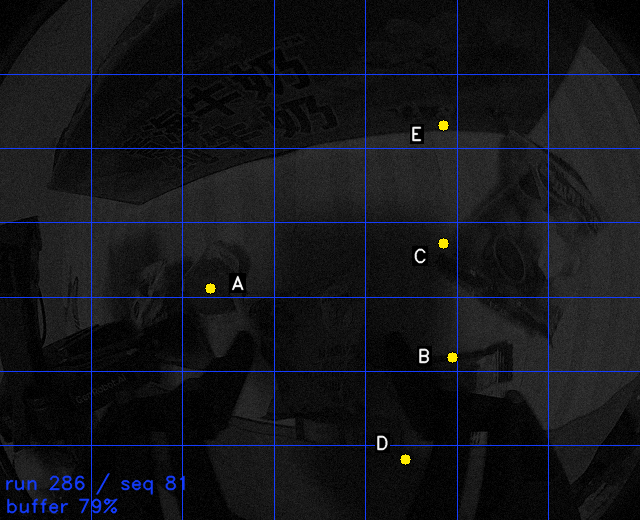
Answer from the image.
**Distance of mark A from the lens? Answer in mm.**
Roughly 145 mm from the viewpoint.

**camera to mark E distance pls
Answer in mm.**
Somewhere near 110 mm.

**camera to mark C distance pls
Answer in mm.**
That's 109 mm.

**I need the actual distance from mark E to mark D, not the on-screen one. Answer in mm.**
Around 206 mm.

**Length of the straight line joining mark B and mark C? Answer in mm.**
Just about 58 mm.

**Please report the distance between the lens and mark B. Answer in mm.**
It's 107 mm away.

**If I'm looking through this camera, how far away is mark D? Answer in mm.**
Estimated at 119 mm.

